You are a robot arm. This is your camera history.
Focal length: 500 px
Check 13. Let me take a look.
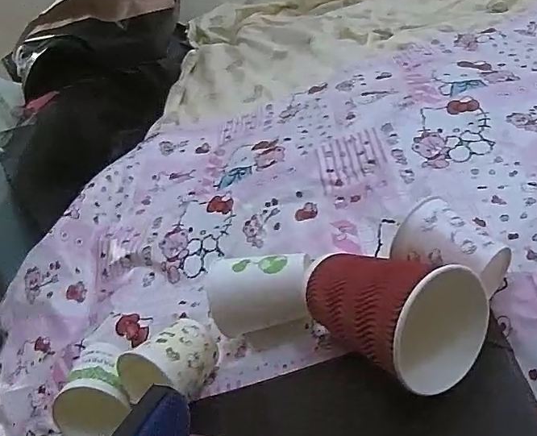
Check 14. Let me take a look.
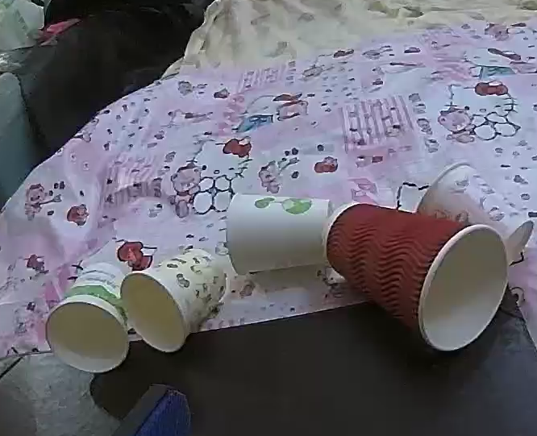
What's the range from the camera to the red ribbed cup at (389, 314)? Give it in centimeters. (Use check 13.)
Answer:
I'd say 28.1 centimetres.
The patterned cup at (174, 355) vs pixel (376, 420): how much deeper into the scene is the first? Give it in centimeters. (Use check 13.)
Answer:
7.2 centimetres behind.
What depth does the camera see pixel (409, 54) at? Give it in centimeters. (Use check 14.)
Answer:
74.0 centimetres or so.
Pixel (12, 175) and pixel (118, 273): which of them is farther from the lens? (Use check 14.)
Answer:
I think pixel (12, 175).
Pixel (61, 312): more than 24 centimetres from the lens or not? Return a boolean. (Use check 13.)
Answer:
true
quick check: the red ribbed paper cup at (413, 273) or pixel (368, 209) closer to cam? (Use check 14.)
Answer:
The red ribbed paper cup at (413, 273), it seems.
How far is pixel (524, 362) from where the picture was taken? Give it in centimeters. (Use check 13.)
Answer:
Roughly 28.7 centimetres from the viewpoint.
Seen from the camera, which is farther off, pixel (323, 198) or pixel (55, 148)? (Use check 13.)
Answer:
That's pixel (55, 148).
